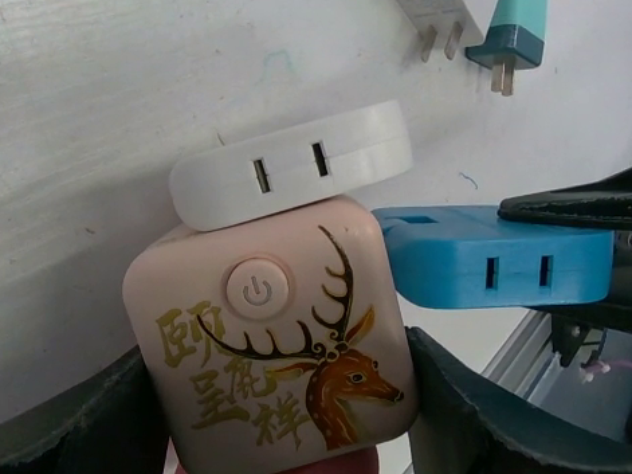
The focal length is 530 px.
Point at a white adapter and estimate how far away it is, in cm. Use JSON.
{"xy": [291, 168], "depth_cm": 10.7}
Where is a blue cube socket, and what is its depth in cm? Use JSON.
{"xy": [455, 257], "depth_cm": 11.5}
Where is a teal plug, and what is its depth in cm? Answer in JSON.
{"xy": [511, 47], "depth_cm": 25.4}
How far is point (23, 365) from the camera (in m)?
0.133
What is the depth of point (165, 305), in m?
0.107
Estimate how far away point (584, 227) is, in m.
0.126
